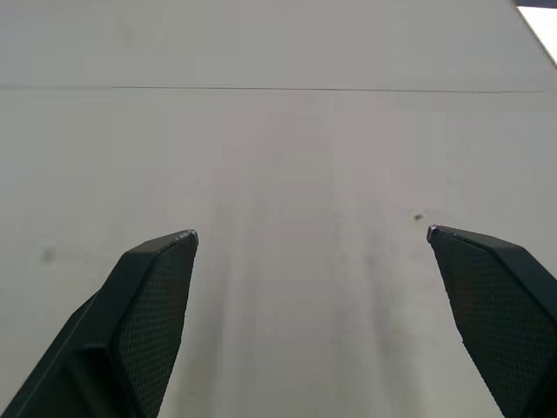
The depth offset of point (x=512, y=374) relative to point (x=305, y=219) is -0.137 m.
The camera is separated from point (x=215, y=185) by 0.220 m.
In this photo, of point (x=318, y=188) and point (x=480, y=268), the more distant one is point (x=318, y=188).
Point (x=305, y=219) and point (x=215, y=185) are 0.063 m apart.
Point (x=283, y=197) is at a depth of 0.214 m.
